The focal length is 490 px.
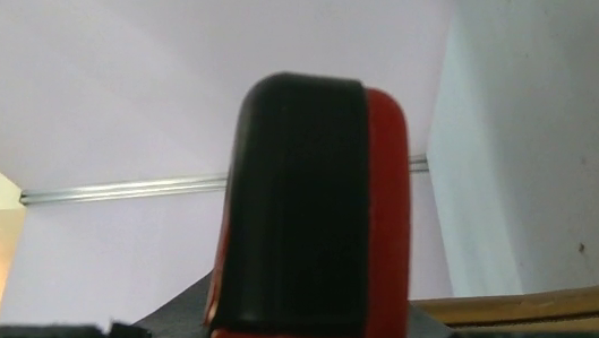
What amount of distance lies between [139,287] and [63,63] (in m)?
0.469

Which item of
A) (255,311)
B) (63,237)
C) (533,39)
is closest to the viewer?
(255,311)

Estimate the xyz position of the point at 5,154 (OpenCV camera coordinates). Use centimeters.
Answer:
(-61.4, -3.1, 99.9)

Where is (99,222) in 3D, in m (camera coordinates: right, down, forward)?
(-0.454, 0.121, 1.088)

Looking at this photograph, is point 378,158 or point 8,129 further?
point 8,129

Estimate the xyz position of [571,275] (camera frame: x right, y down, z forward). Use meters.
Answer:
(0.224, 0.088, 0.399)

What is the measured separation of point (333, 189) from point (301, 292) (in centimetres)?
1.5

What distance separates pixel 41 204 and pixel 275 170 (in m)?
1.218

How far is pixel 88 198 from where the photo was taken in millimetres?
1111

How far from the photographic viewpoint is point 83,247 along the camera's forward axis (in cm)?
105.9

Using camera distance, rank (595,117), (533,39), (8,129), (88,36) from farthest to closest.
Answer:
(8,129) → (88,36) → (533,39) → (595,117)

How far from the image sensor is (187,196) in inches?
43.47

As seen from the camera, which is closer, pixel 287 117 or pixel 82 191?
pixel 287 117

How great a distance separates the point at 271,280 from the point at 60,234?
3.792 feet

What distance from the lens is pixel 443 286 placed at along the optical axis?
3.089ft

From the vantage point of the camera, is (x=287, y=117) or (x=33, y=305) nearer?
(x=287, y=117)

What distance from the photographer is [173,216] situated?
1079 mm

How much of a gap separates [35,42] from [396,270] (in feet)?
2.737

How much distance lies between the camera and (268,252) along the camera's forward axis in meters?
0.065

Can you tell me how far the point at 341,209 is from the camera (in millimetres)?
67

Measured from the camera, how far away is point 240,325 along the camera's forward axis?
63mm

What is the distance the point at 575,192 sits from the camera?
385mm

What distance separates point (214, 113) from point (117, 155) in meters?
0.259
